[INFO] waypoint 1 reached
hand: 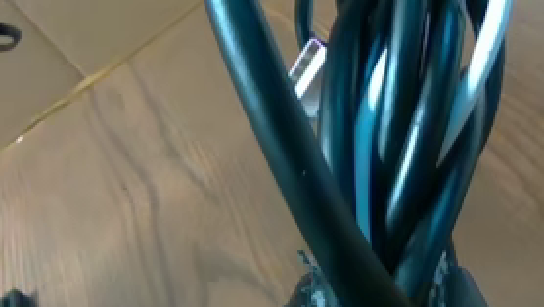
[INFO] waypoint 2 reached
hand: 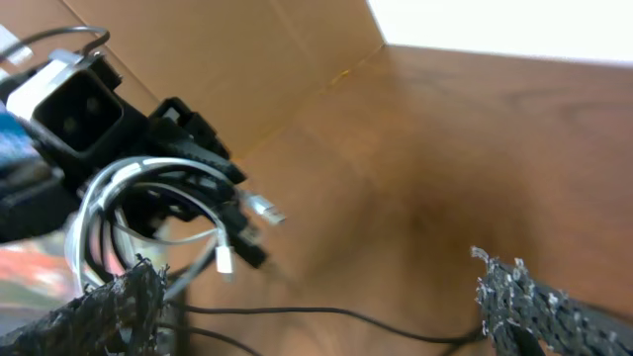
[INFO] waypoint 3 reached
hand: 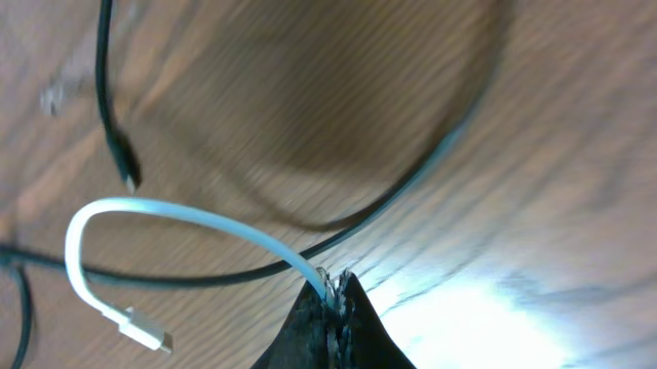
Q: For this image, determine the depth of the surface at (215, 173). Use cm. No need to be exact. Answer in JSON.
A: {"estimate_cm": 18}
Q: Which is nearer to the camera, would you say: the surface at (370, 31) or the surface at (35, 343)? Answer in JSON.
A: {"estimate": "surface at (370, 31)"}
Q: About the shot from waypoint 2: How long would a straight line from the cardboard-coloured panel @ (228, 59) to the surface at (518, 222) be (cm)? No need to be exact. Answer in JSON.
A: {"estimate_cm": 74}
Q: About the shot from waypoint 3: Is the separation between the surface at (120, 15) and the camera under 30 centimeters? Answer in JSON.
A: {"estimate": true}
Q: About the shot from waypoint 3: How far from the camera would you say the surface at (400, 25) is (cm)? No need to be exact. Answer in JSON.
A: {"estimate_cm": 15}
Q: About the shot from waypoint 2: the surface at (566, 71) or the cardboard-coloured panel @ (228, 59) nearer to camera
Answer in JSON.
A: {"estimate": "surface at (566, 71)"}
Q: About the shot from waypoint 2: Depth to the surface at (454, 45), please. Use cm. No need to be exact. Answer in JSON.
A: {"estimate_cm": 69}
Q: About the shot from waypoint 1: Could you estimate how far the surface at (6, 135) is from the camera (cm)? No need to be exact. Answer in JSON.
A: {"estimate_cm": 98}
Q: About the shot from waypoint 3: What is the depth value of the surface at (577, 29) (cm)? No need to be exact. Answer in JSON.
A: {"estimate_cm": 14}
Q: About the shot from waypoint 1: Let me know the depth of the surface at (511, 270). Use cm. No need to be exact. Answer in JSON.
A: {"estimate_cm": 41}
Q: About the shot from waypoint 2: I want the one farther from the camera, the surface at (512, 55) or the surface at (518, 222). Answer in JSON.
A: {"estimate": "surface at (512, 55)"}
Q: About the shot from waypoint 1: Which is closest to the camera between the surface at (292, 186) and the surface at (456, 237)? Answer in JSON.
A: {"estimate": "surface at (292, 186)"}
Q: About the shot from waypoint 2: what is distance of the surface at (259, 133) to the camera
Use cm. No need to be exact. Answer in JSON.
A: {"estimate_cm": 93}
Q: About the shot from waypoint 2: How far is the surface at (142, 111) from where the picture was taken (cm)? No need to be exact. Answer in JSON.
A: {"estimate_cm": 81}
